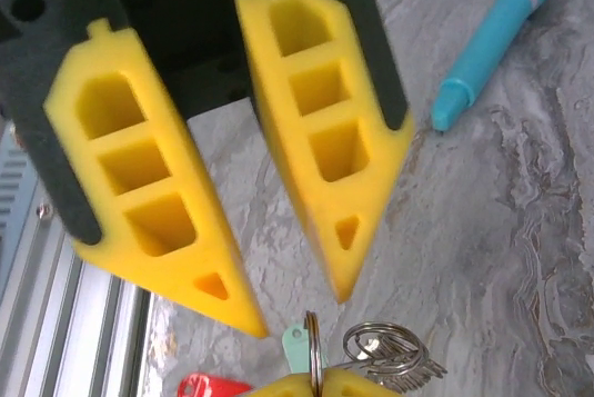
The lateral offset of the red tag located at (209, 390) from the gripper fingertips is 6.3 cm left.
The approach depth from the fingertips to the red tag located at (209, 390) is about 12.6 cm.
